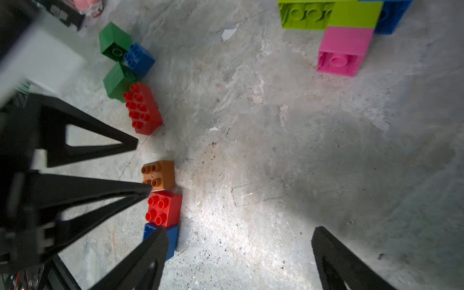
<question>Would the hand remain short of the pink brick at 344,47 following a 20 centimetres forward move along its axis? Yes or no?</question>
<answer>no</answer>
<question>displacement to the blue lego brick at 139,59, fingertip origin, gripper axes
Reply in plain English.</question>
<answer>14.3 centimetres left, 8.4 centimetres up and 19.8 centimetres forward, relative to the hand.</answer>
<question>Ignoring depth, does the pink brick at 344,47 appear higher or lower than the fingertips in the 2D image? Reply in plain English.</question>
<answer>The pink brick at 344,47 is higher in the 2D image.</answer>
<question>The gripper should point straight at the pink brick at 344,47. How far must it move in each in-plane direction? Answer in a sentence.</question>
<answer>Move the gripper 8.2 centimetres right and 9.3 centimetres up.</answer>
